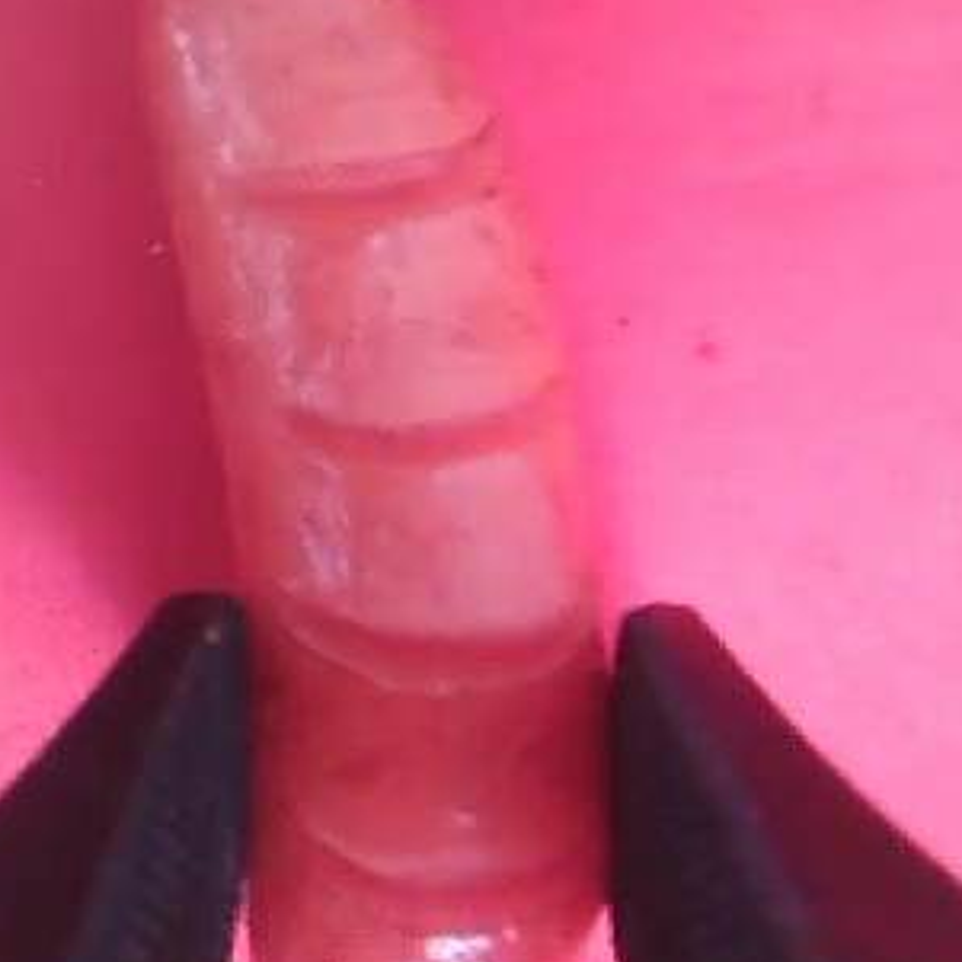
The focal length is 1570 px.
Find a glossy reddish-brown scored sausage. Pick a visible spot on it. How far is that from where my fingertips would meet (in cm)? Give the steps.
Where the fingertips would meet: pixel (410, 698), depth ≈ 12.0 cm
Glossy reddish-brown scored sausage: pixel (365, 292), depth ≈ 11.0 cm
Forward = object depth - fingertip depth = 11.0 - 12.0 = -1.0 cm
Right of the fingertips ≈ -0.3 cm
Down from the fingertips ≈ -3.1 cm
Distance = √(forward² + right² + down²) = √((-1.0)² + (-0.3)² + (-3.1)²) = 3.3 cm
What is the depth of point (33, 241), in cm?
14.0
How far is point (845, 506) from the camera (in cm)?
14.0
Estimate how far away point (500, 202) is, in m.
0.115
